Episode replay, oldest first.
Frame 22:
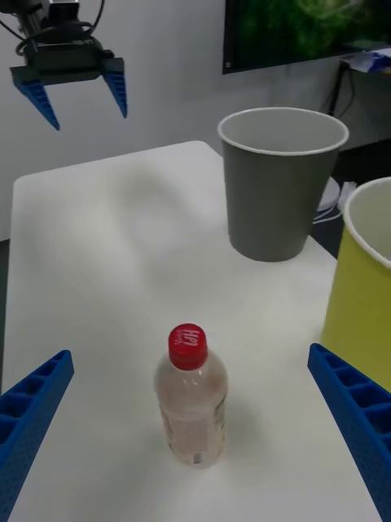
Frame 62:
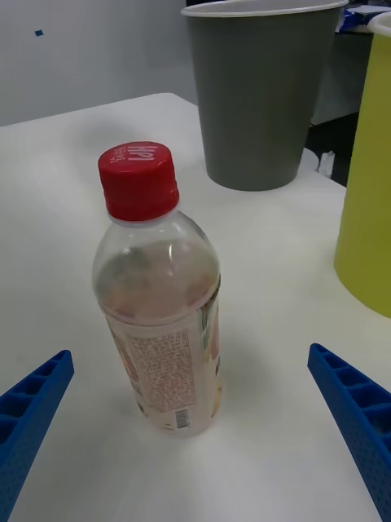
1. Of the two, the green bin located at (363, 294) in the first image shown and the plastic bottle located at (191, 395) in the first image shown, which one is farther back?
the green bin
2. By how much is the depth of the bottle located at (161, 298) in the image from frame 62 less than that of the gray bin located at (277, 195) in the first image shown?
36.2 cm
